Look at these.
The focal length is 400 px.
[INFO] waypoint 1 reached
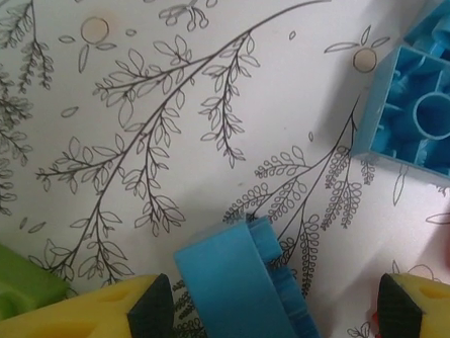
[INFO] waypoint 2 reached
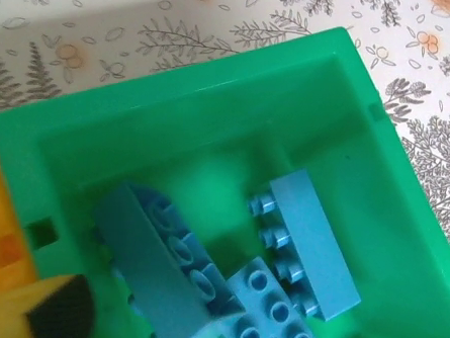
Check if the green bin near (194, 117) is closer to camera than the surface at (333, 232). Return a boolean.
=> true
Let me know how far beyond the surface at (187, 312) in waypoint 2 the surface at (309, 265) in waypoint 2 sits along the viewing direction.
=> approximately 2.3 cm
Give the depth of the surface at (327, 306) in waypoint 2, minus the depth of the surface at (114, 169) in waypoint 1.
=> 3.5 cm
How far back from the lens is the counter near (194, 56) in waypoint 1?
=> approximately 12.9 cm
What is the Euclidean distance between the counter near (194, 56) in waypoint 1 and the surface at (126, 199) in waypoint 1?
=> approximately 5.0 cm
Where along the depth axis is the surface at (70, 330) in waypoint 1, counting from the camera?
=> approximately 7.6 cm
